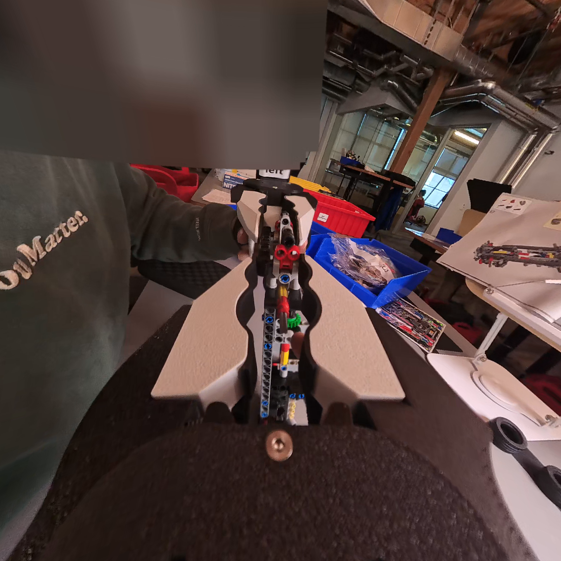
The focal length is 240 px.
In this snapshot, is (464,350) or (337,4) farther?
(337,4)

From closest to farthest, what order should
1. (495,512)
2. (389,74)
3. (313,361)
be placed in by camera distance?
(495,512) → (313,361) → (389,74)

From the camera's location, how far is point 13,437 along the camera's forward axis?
0.149 metres

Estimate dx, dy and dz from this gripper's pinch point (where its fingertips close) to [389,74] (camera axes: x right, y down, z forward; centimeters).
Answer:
(215.4, -407.1, 450.5)

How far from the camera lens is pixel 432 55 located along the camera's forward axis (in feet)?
10.384

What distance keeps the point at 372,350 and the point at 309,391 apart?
0.081 feet

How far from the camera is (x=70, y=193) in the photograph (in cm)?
21.1

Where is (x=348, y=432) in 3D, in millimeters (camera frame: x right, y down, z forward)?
(15, 33, 52)

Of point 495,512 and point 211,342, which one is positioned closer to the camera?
point 495,512

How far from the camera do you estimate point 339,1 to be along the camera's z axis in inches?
107.24

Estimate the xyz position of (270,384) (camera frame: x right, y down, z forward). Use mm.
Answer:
(-8, 77, 175)

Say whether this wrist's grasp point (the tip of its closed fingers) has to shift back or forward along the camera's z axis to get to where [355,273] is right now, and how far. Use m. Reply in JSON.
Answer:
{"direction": "forward", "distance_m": 0.439}

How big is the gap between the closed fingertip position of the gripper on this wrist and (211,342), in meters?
0.085

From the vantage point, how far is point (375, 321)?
8.7 centimetres

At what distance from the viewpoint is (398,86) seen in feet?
14.790

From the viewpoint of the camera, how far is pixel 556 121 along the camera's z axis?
3.476 metres

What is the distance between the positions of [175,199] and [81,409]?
0.361 meters

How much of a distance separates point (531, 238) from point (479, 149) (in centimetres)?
543.2

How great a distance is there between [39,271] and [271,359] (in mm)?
185

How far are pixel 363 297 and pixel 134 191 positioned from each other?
504 millimetres

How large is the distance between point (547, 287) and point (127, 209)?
2.251 feet

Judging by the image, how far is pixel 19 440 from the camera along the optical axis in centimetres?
15.3

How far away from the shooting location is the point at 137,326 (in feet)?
1.104

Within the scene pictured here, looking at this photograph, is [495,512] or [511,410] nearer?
[495,512]

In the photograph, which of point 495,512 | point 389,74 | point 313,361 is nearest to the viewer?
point 495,512

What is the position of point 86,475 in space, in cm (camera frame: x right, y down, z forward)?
(-4.0, 4.0, 4.8)

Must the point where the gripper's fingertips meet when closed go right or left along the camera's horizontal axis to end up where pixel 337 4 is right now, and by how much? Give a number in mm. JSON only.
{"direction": "right", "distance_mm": 675}
